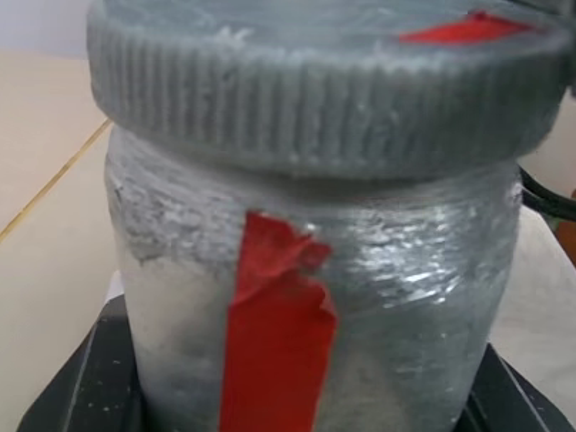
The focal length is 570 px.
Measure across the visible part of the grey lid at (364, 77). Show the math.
Physical span ~ 4.7 cm
Edges: (90, 64), (564, 87)
Apparent span = sqrt((564 - 90)**2 + (87 - 64)**2) = 475 px
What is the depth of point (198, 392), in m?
0.060
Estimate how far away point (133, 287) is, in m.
0.061
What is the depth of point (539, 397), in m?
0.067
